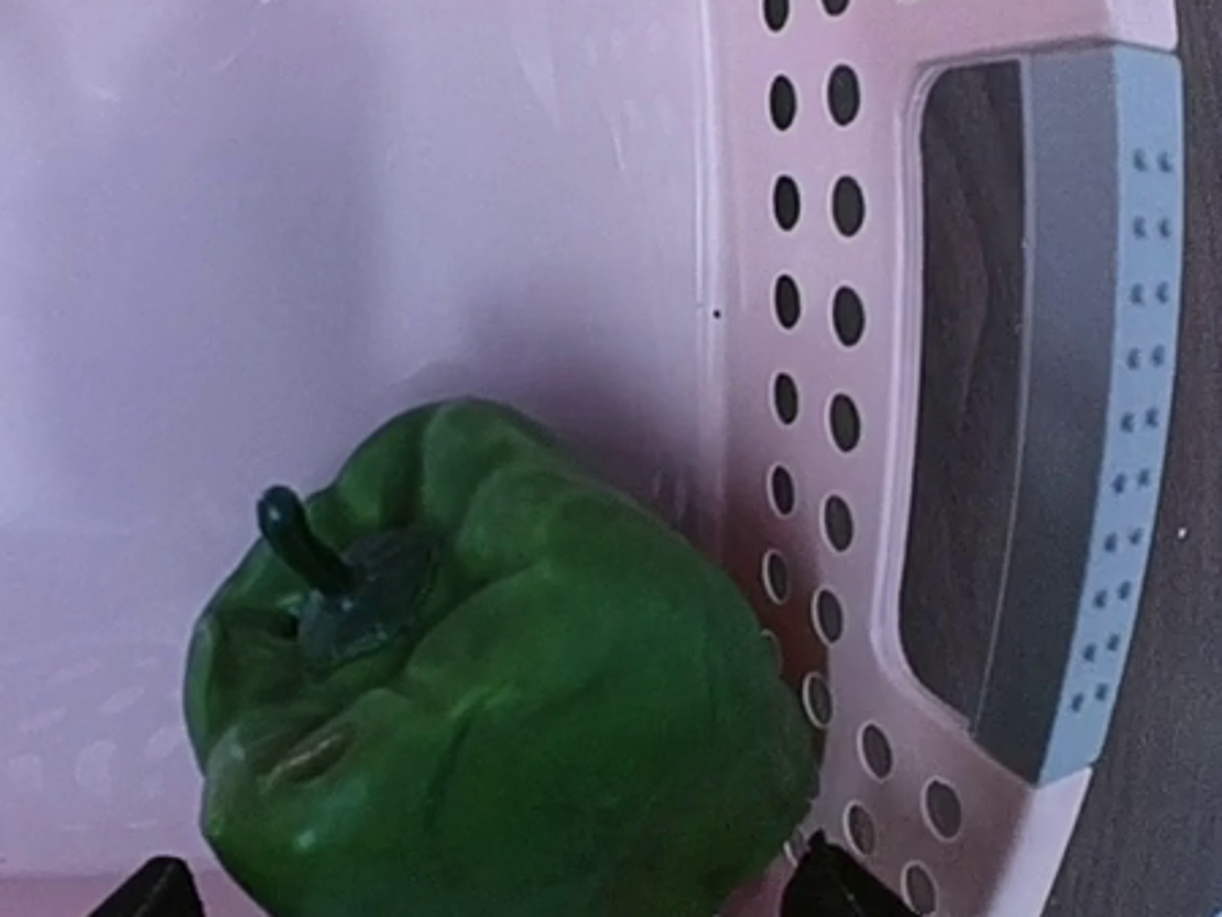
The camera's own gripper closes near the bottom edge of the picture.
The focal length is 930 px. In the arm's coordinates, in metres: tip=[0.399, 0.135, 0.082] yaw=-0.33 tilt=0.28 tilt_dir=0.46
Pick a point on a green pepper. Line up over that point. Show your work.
Green pepper: at (502, 741)
Where the gripper would land: (488, 901)
Gap right in the image ~ 0.002 m
Gap up in the image ~ 0.022 m
Image right, in the arm's axes = (cos(yaw), sin(yaw)) = (cos(-0.33), sin(-0.33)) = (0.946, -0.324)
Image up, in the arm's axes = (-sin(yaw), cos(yaw)) = (0.324, 0.946)
Move = gap right * image right + gap up * image up = 0.002 * (0.946, -0.324) + 0.022 * (0.324, 0.946) = (0.009, 0.020) m
New position = tip + move = (0.399, 0.135) + (0.009, 0.020) = (0.408, 0.155) m
Length of the move = sqrt(0.009**2 + 0.020**2) = 0.022 m
Lined up before the move (within 0.02 m)? 0.022 >= 0.02, so no
